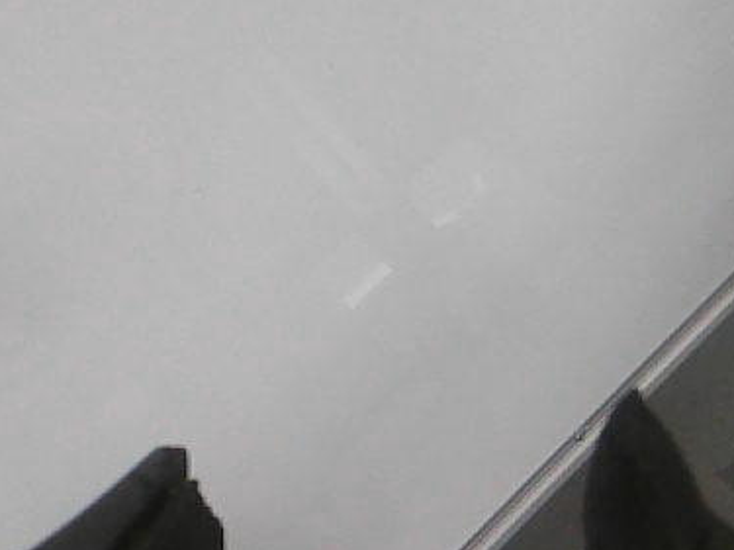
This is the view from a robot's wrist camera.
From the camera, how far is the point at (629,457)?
Roughly 10.5 centimetres
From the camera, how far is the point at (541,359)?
Roughly 40.0 centimetres
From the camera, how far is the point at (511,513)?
Roughly 41.9 centimetres
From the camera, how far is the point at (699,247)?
Roughly 42.4 centimetres
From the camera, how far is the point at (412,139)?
Roughly 33.2 centimetres
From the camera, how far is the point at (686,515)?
Roughly 9.3 centimetres
